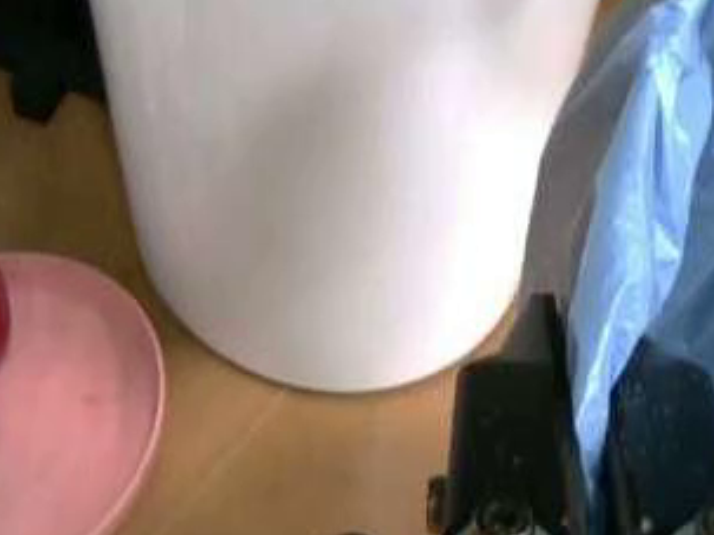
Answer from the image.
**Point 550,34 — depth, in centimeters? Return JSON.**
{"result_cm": 44.5}

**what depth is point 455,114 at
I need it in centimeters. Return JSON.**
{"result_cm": 44.7}

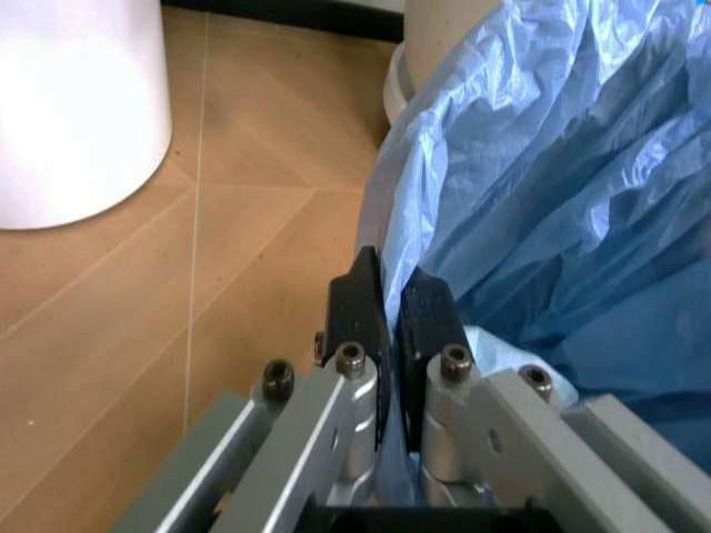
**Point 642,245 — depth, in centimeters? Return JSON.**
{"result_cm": 18.3}

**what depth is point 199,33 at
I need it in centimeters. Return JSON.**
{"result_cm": 78.2}

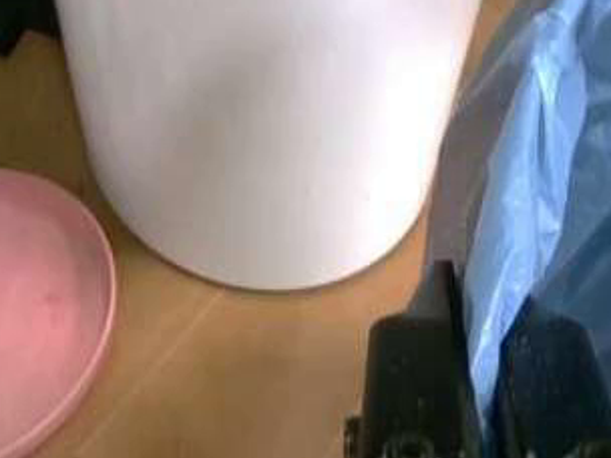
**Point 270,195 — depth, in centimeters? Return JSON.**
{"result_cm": 50.3}

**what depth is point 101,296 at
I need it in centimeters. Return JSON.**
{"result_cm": 53.1}

